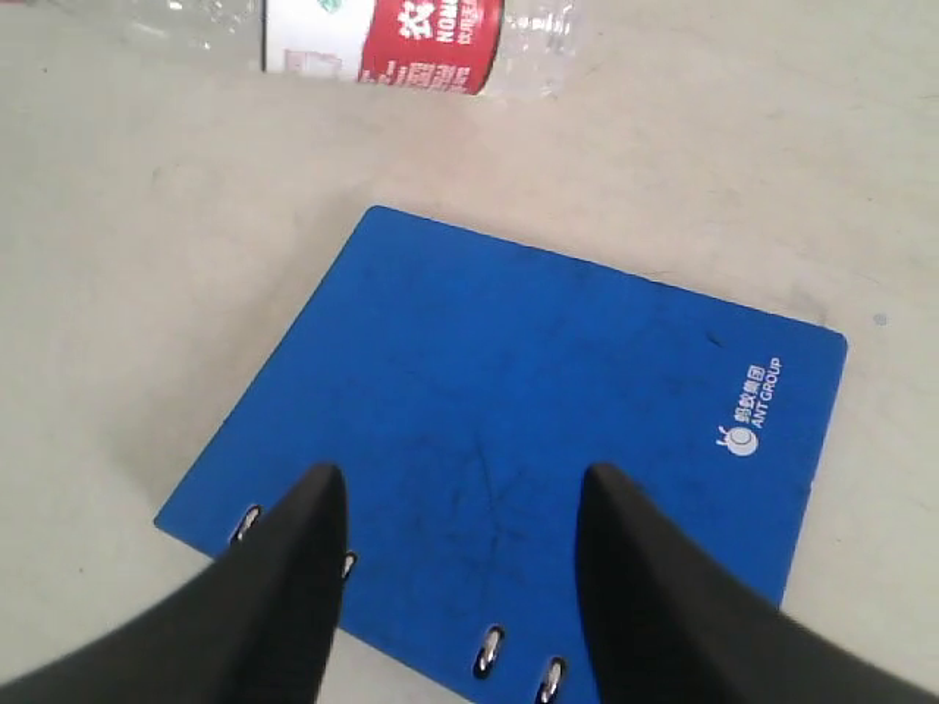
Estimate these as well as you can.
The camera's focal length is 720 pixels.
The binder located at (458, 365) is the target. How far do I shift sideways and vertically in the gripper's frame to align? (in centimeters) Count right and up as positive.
-0.1, -3.6
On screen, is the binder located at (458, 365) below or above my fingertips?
above
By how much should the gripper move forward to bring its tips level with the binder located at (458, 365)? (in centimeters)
14.0
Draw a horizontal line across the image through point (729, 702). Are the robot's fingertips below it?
no
